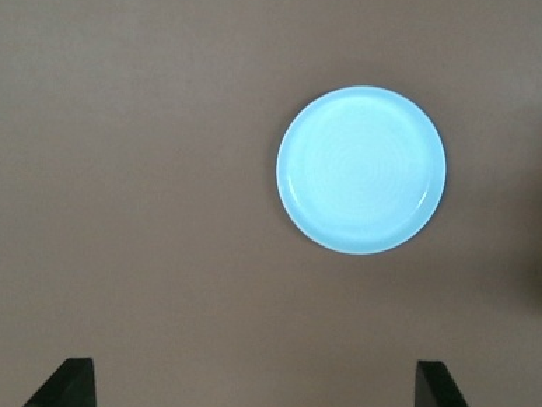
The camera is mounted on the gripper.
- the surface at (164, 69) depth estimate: 23.9 inches
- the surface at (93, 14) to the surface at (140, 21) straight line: 2.1 inches
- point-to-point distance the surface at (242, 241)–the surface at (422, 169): 8.6 inches
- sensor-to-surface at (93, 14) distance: 23.7 inches
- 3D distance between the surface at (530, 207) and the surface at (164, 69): 17.4 inches
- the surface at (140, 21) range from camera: 23.6 inches
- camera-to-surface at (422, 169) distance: 23.6 inches
